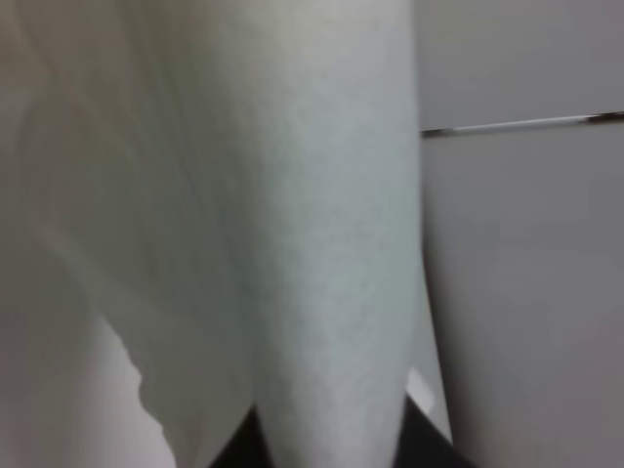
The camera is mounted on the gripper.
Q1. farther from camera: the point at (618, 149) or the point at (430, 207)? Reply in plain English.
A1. Of the point at (618, 149) and the point at (430, 207), the more remote from the camera is the point at (430, 207).

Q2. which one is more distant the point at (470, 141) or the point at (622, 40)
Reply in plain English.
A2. Between the point at (470, 141) and the point at (622, 40), the one lying at greater depth is the point at (470, 141).

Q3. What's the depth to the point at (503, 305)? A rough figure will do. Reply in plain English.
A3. The point at (503, 305) is at a depth of 589 mm.

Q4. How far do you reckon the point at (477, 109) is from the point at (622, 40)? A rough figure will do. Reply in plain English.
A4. The point at (477, 109) and the point at (622, 40) are 133 mm apart.

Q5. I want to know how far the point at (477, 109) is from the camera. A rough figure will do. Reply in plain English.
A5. The depth of the point at (477, 109) is 536 mm.

